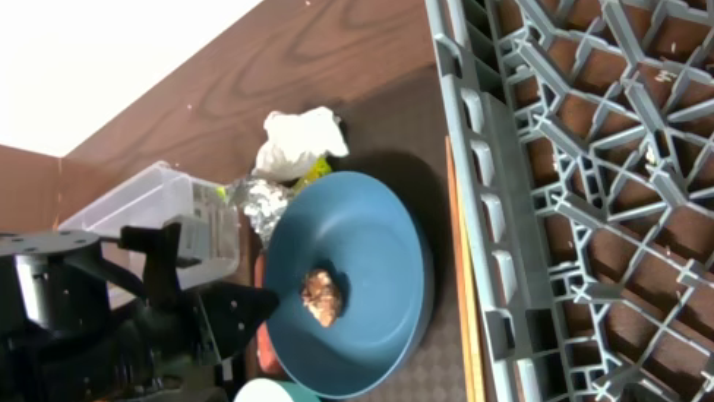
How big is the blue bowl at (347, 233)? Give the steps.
True span ~ 19.9 cm
Opposite edges: (348, 173), (348, 396)
Span in the image = 396 - 173 = 223 px
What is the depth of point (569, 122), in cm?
36.0
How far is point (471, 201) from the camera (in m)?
0.297
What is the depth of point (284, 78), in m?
0.575
